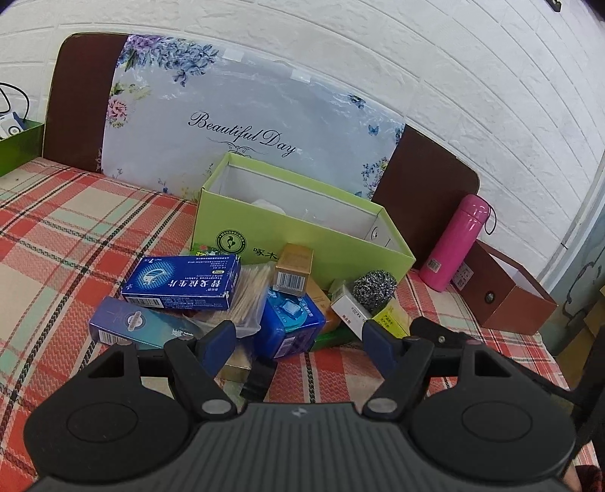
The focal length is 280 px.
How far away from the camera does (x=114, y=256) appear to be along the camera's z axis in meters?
0.271

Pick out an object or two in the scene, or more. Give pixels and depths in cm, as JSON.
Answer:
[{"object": "blue pack", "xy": [293, 322], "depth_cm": 23.4}, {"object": "pink flask", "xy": [458, 242], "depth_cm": 46.4}, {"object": "gold box", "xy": [293, 269], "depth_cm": 25.0}, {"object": "blue medicine box", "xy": [182, 282], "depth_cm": 23.5}, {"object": "steel scourer", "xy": [374, 288], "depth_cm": 30.5}, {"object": "green open box", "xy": [303, 242], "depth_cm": 32.4}]

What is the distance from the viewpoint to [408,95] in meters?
0.394

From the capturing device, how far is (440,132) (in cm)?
43.1

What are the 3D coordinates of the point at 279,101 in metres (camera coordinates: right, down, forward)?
(-0.028, -0.230, 0.374)

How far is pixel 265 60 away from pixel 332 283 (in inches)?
13.37

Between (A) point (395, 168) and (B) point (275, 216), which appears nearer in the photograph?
(B) point (275, 216)

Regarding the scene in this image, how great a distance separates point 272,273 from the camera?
26.4 cm

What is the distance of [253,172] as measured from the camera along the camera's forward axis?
1.409 feet

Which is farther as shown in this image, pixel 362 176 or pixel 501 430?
pixel 362 176

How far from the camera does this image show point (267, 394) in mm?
224

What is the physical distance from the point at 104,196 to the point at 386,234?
0.447 metres

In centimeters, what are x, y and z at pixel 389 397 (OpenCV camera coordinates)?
(2.3, 3.5, 6.1)

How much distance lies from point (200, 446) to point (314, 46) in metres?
0.474

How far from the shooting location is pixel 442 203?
486 millimetres

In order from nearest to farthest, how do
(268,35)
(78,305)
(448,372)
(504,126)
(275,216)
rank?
(448,372) → (78,305) → (275,216) → (268,35) → (504,126)

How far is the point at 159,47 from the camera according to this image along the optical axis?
0.303 m

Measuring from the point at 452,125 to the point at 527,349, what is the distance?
1.698 ft
